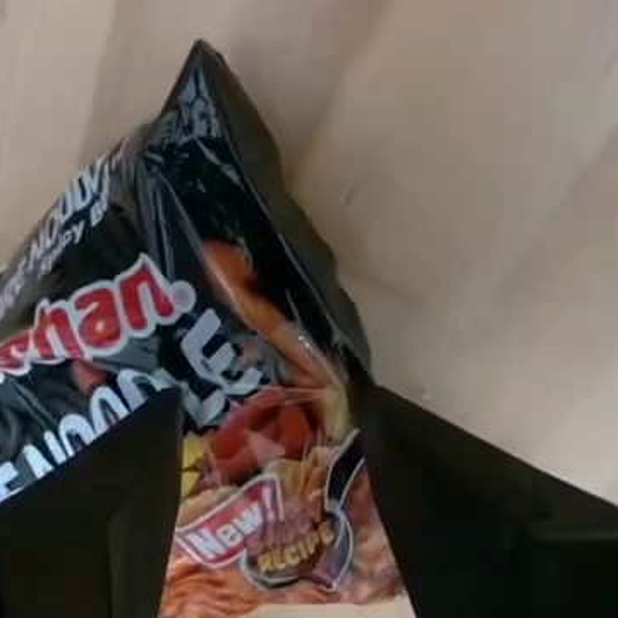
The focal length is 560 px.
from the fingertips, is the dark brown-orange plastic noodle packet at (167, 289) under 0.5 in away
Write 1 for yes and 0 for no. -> 0
